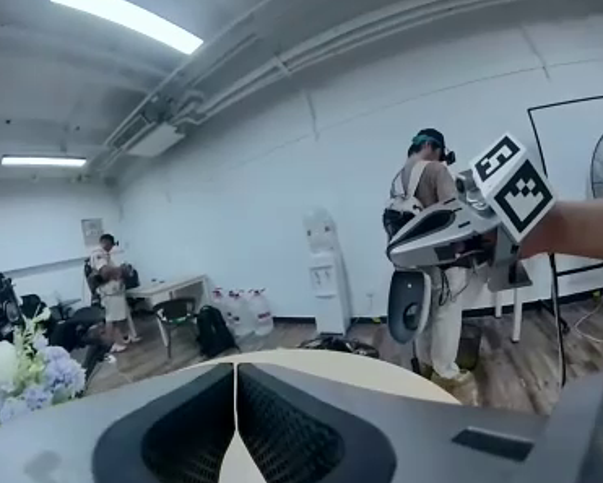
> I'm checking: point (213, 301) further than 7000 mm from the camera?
no
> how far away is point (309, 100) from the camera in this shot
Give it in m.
2.565
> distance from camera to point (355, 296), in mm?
2666
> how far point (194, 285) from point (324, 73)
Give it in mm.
3274
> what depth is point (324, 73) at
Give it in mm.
2472
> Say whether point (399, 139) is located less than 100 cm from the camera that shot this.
no
